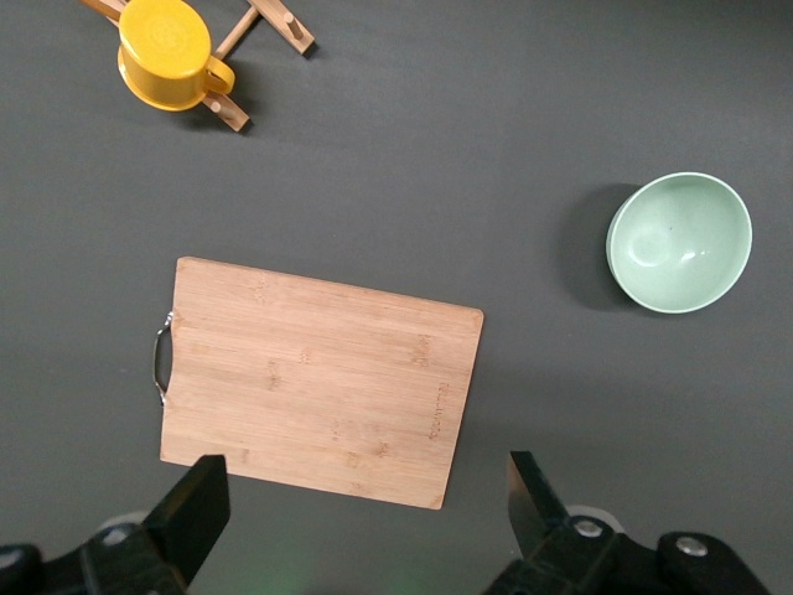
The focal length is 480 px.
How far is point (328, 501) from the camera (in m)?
0.564
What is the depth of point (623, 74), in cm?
47.8
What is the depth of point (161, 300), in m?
0.524
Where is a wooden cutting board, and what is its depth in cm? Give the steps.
Position in the image: (324, 384)
Opposite edges: (173, 358), (462, 410)
Size in pixels = √((462 − 173)² + (410 − 358)²) = 294 px
Physical size ≈ 32.4 cm
Distance from the camera = focal length × physical size / size in pixels = 480 × 32.4 / 294 = 52.9 cm
